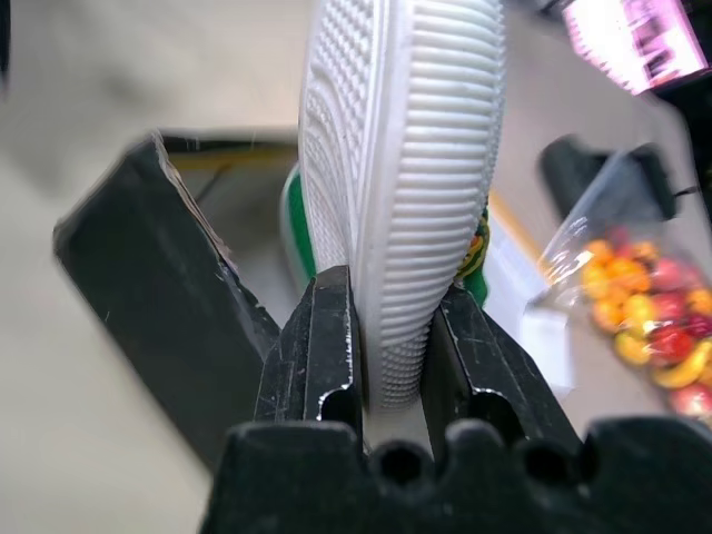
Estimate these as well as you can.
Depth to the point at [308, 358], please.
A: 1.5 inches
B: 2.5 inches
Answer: B: 2.5 inches
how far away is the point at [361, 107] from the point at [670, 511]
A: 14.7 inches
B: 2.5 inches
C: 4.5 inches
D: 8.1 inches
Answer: B: 2.5 inches
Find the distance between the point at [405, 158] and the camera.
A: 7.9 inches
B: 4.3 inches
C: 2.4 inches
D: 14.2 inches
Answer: C: 2.4 inches
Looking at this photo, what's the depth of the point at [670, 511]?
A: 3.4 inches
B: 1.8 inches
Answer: B: 1.8 inches
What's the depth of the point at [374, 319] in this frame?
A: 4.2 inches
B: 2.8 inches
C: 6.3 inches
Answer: B: 2.8 inches
